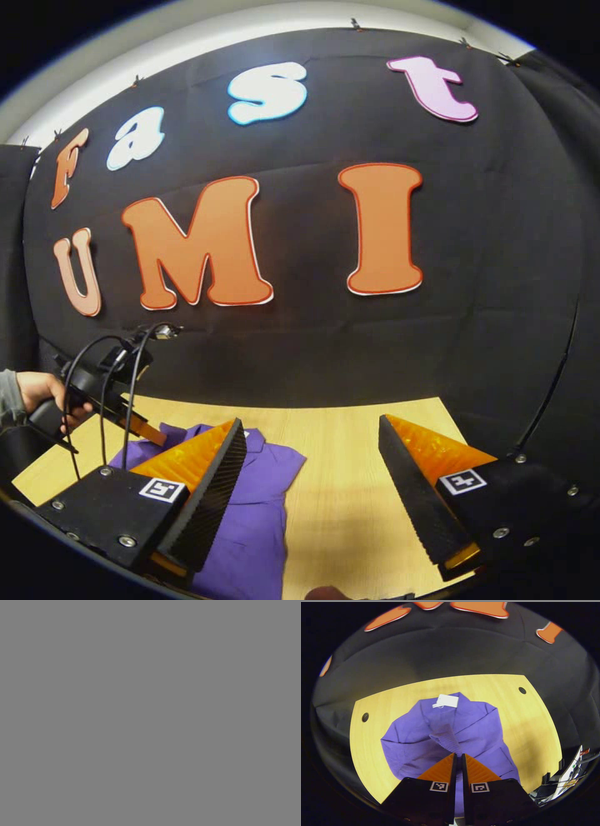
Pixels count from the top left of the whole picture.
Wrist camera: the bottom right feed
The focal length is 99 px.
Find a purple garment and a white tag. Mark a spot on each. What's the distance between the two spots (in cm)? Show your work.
Purple garment: at (476, 732), depth ≈ 29.9 cm
White tag: at (445, 700), depth ≈ 36.0 cm
Gap across the image ≈ 16.0 cm
Depth gap = 36.0 − 29.9 = 6.1 cm
Distance = √(gap across the image² + depth gap²) = √(16.0² + 6.1²) = 17.1 cm
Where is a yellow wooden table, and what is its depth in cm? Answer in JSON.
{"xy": [535, 726], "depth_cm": 34.3}
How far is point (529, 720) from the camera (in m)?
0.355
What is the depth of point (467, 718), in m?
0.324
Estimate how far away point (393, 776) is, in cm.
23.0
